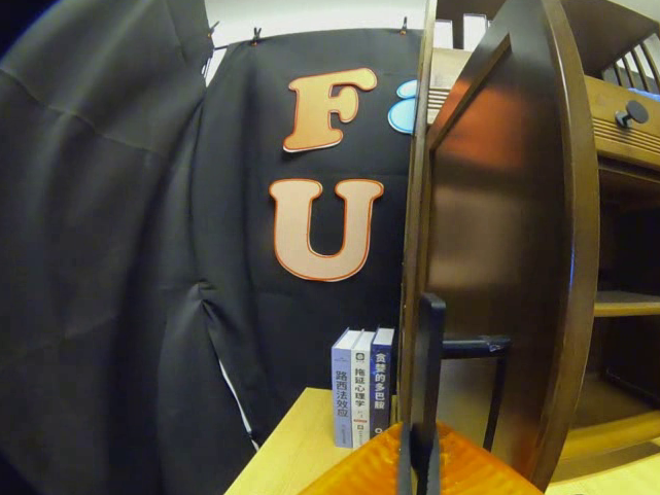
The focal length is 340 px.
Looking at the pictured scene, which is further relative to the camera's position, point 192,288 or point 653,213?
point 192,288

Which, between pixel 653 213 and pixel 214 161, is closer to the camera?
pixel 653 213

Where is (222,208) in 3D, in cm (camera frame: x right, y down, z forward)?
(-34.5, -13.9, 100.5)

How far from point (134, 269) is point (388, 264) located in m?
0.735

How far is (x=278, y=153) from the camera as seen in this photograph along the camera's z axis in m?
0.968

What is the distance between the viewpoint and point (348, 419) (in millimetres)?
630

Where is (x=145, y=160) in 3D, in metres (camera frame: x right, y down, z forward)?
(-0.565, -0.289, 0.838)

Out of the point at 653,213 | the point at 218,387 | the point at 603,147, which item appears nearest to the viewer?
the point at 603,147

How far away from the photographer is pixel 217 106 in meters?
1.001

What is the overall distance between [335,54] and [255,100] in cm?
31.4

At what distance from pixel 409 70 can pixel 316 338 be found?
3.269 feet

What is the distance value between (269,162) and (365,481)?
991 millimetres

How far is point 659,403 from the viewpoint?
0.305m

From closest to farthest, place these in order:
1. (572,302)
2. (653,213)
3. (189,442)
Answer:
(572,302) < (653,213) < (189,442)

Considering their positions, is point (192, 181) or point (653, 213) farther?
point (192, 181)

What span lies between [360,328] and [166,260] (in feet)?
2.110

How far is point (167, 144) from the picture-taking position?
2.992 ft

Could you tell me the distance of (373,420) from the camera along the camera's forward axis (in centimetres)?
62.0

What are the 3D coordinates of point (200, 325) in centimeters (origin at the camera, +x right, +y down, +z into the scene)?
(-43.4, 27.2, 98.8)

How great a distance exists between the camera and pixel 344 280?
0.954 meters

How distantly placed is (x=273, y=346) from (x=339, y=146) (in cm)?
72.5

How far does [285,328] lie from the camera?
100.2cm

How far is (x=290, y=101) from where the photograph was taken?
0.962 m
